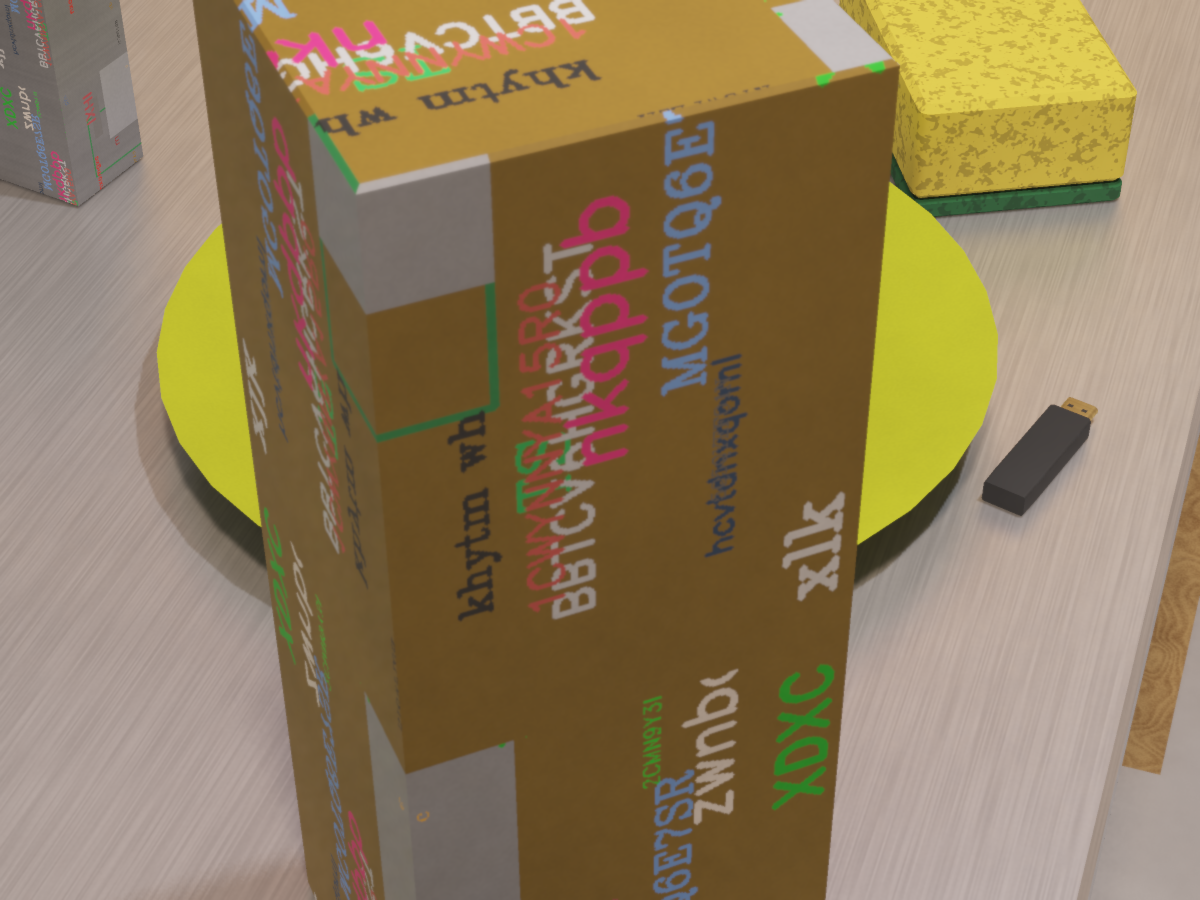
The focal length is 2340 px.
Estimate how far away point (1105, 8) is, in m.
0.726
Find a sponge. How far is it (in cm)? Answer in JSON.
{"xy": [1002, 103], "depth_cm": 61.9}
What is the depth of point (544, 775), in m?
0.352
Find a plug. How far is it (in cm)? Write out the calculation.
Position in the image: (1039, 456)
Edges: (1021, 438), (1059, 470)
Span in pixels = sqrt((1059 - 1021)^2 + (470 - 438)^2) = 50 px
Real span ≈ 1.2 cm
Depth = focal length * real span / span in pixels = 2340 * 1.2 / 50 = 56.2 cm
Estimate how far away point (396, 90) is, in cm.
29.1
